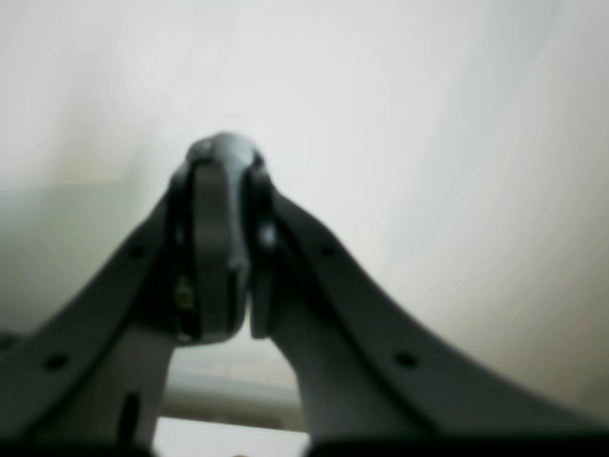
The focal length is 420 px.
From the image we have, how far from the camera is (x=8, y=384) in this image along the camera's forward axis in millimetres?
50

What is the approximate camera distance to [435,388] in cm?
5.8

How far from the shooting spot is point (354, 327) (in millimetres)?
68

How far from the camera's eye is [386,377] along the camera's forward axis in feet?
0.194
